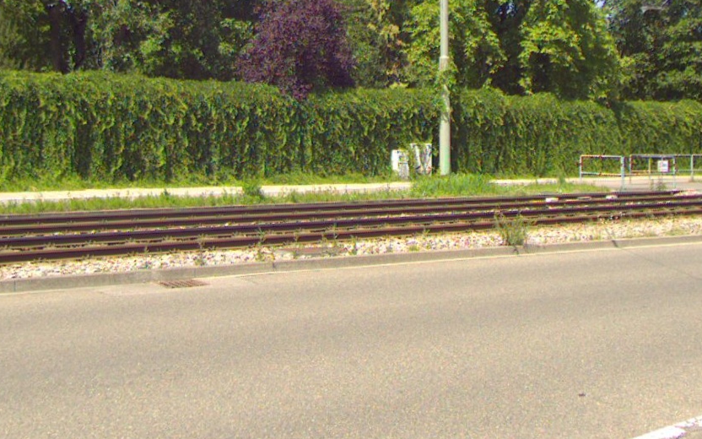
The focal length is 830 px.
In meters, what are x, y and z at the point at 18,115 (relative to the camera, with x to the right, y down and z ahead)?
(-8.30, -2.46, 19.81)

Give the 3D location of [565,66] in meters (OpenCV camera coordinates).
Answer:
(8.64, -6.06, 34.68)

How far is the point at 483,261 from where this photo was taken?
10.4m

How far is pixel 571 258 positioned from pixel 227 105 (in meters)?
14.7

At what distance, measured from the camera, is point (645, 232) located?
1328 centimetres

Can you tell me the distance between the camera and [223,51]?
28.0m

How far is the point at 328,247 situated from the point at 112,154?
12.7m

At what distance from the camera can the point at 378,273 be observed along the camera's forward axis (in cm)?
944

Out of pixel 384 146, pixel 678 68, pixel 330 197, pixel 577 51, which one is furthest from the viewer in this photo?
pixel 678 68

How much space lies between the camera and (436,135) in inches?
1128

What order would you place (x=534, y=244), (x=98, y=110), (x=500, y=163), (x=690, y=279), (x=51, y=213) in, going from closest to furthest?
(x=690, y=279)
(x=534, y=244)
(x=51, y=213)
(x=98, y=110)
(x=500, y=163)

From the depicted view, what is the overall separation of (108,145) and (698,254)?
15.0 m

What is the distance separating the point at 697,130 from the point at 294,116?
22234 mm

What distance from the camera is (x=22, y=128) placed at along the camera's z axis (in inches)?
784

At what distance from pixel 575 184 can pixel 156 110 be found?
12.4 metres

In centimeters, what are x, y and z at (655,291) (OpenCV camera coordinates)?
(288, 64, 850)

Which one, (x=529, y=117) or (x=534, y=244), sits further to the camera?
(x=529, y=117)

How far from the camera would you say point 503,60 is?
3786 cm

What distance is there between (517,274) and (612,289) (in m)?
1.04

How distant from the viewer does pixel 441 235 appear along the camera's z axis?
40.0ft

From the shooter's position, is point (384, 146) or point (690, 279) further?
point (384, 146)

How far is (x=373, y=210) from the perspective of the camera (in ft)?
56.5

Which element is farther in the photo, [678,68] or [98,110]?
[678,68]
